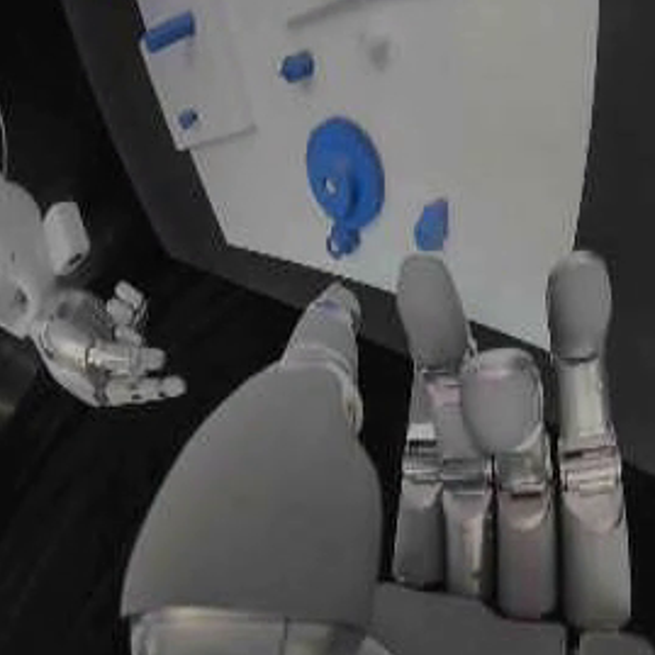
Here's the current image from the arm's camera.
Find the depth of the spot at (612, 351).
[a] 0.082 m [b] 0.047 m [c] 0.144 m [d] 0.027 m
[c] 0.144 m
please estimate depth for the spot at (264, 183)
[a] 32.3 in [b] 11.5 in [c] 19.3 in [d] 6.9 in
[b] 11.5 in
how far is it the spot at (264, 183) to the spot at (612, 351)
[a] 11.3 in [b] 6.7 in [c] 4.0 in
[a] 11.3 in
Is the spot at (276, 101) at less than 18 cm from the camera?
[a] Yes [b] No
[b] No
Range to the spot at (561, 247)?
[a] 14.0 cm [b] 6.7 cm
[a] 14.0 cm
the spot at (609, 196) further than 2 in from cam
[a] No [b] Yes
[b] Yes
